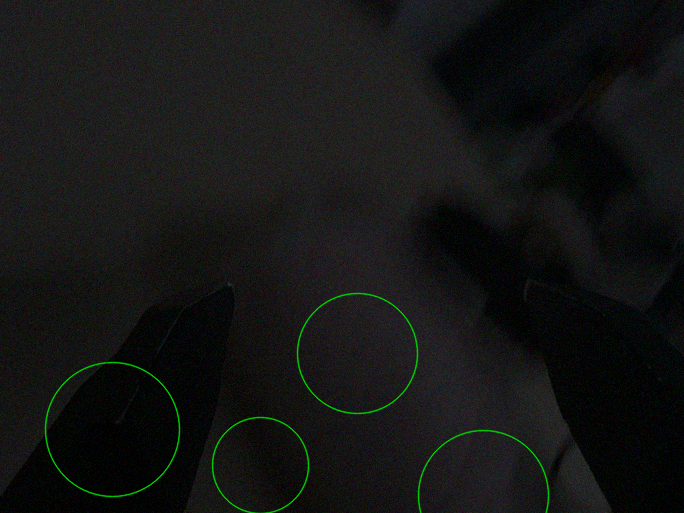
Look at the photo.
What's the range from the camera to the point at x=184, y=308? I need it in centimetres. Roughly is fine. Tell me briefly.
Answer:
7 cm from the camera.
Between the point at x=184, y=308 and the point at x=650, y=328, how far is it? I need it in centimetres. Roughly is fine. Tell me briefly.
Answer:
8 cm
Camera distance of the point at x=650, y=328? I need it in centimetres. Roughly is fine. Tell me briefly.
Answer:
Roughly 7 cm from the viewpoint.
